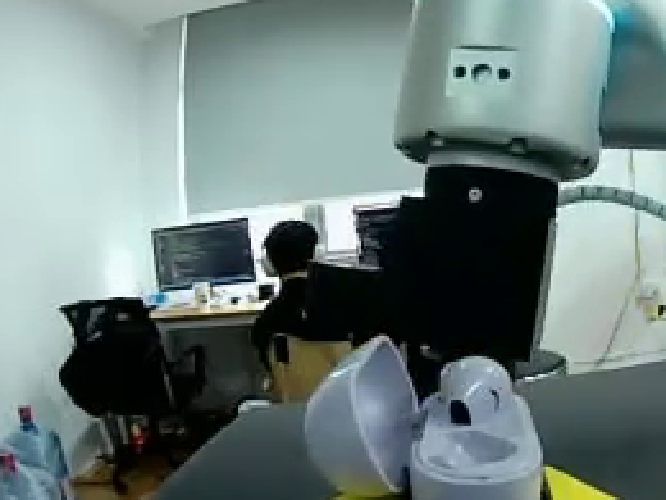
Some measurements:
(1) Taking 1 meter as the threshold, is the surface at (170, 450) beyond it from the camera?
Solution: Yes
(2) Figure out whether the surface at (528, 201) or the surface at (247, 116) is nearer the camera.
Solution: surface at (528, 201)
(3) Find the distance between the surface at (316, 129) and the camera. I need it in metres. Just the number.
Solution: 3.01
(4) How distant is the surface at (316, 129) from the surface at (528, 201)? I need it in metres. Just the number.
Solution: 2.89
